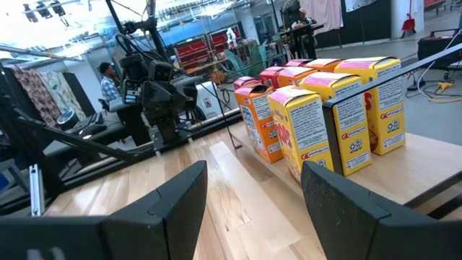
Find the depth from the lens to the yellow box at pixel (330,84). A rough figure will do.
10 inches

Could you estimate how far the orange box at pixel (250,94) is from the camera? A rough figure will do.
14 inches

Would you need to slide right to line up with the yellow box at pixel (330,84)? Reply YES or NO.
YES

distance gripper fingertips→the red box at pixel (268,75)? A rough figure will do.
15 inches

